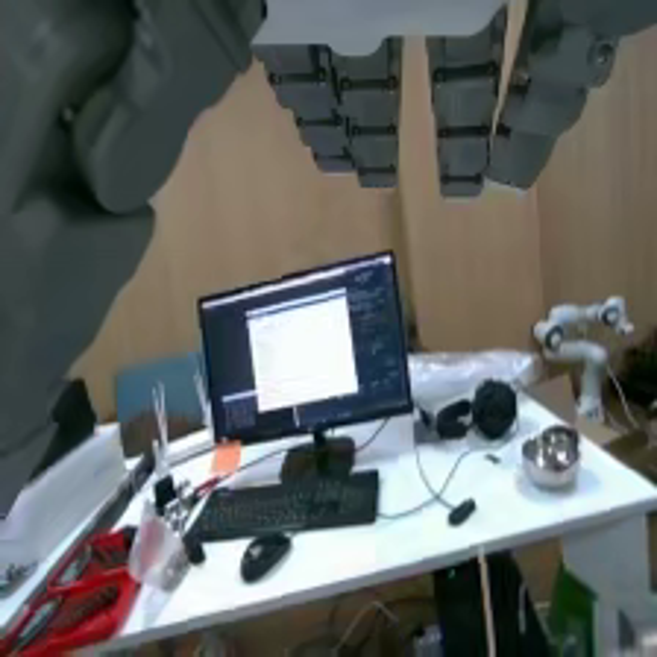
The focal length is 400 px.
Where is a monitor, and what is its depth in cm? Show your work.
Position in the image: (306, 353)
Endpoints: (209, 380), (405, 357)
Span in the image = sqrt((405 - 209)^2 + (380 - 357)^2) = 197 px
True span: about 54.3 cm
Distance from the camera = focal length * true span / span in the image = 400 * 54.3 / 197 = 110.3 cm
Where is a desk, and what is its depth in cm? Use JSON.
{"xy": [412, 523], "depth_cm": 82.3}
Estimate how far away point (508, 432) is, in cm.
104.8
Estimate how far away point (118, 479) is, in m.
1.297
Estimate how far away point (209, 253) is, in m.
2.717
